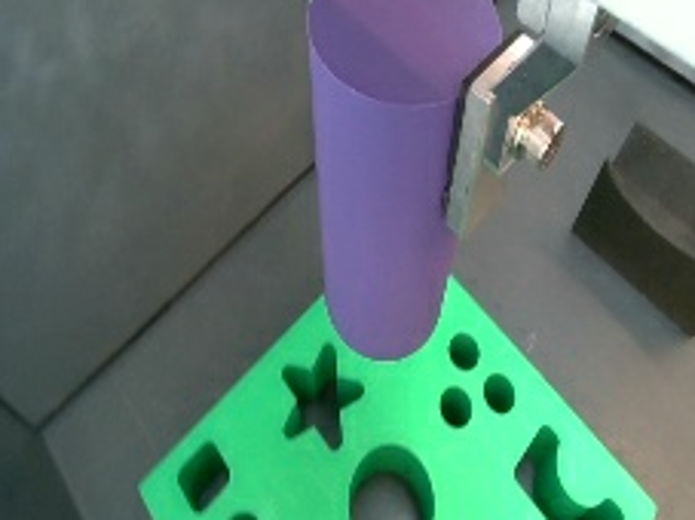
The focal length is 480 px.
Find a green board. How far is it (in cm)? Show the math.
Pixel: (518, 509)
Edge pixels: (172, 451), (607, 451)
Span in the image = 607 - 172 = 435 px
Real span ≈ 28.1 cm
Depth = focal length × real span / span in the image = 480 × 28.1 / 435 = 31.0 cm
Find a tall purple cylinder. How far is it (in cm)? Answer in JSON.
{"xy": [393, 38], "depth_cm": 12.5}
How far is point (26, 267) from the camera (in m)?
0.34
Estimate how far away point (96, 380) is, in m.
0.37
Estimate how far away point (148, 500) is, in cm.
29.0
